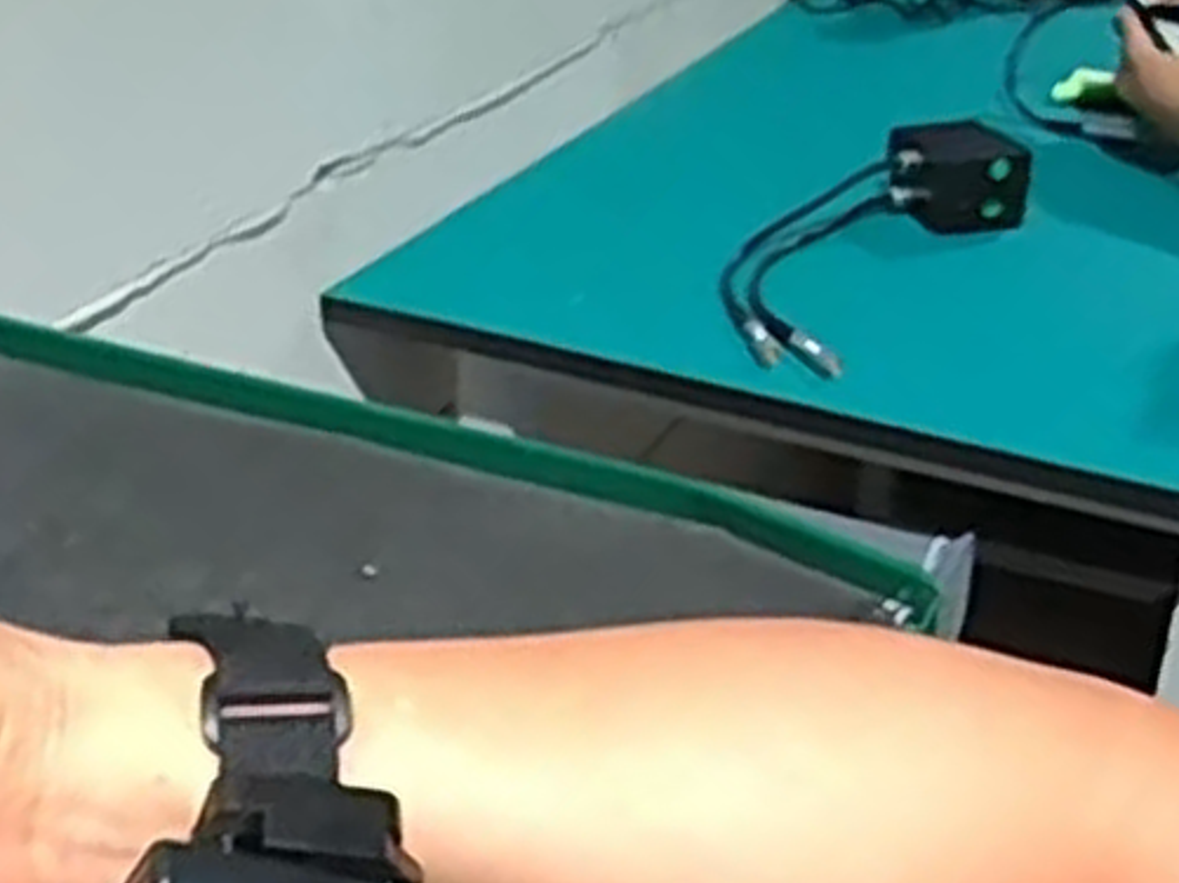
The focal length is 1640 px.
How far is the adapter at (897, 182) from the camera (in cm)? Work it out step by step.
Edges: (747, 350), (1004, 133)
True span: about 20.5 cm
Span in the image = sqrt((1004 - 747)^2 + (350 - 133)^2) = 336 px
Depth = focal length * true span / span in the image = 1640 * 20.5 / 336 = 100.1 cm
